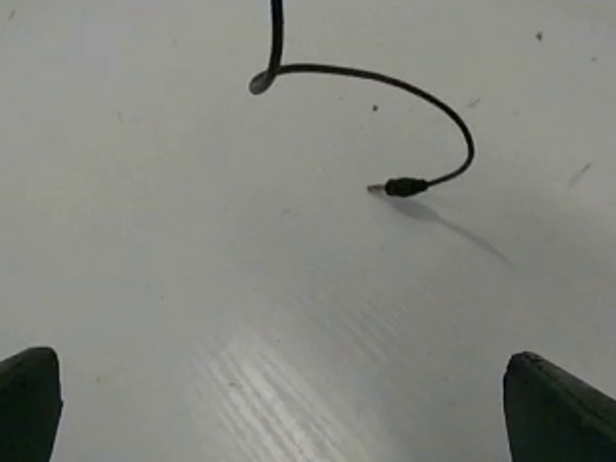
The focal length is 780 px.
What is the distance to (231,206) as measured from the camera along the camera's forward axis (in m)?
0.369

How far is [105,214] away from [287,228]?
0.304ft

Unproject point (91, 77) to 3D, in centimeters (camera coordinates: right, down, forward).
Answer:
(-12.1, -8.5, 43.7)

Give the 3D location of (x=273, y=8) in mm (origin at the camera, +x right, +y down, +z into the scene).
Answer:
(-19, -121, 431)

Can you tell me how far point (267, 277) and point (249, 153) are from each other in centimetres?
7.3

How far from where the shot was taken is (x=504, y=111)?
373mm

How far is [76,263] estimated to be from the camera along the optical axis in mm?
366

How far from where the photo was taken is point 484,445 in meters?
0.285

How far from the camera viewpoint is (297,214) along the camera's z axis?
0.360m

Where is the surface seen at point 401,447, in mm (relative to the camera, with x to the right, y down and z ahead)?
(35, 82, 290)

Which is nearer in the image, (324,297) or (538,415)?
(538,415)

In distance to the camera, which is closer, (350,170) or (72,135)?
(350,170)

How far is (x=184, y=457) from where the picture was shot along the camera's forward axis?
303mm

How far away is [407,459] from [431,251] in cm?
9.2

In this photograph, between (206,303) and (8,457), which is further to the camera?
(206,303)

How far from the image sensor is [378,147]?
37.4cm

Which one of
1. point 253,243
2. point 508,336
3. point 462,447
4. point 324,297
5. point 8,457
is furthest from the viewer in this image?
point 253,243

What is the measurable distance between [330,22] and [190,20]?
0.083 m

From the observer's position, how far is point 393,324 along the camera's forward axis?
32.0cm

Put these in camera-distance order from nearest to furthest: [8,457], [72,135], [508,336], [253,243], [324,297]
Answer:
[8,457]
[508,336]
[324,297]
[253,243]
[72,135]

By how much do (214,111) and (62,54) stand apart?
11.3 centimetres

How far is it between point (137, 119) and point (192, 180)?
2.22 inches

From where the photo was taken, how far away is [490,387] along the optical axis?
29.8cm
